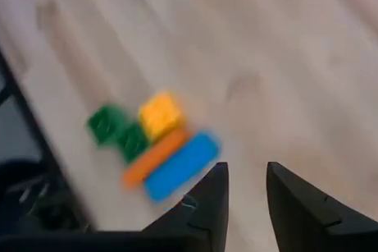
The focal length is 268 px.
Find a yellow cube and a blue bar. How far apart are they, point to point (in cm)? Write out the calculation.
Yellow cube: pixel (161, 114), depth ~ 23.6 cm
Blue bar: pixel (179, 167), depth ~ 23.5 cm
Offset in the image plane ~ 4.9 cm
Depth offset = 23.6 - 23.5 = 0.1 cm
Distance = sqrt(offset in the image plane**2 + depth offset**2) = sqrt(4.9**2 + 0.1**2) = 4.9 cm
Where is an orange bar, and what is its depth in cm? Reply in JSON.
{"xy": [154, 159], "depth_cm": 23.5}
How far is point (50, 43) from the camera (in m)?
0.308
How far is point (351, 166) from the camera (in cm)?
20.7
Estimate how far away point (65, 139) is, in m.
0.295
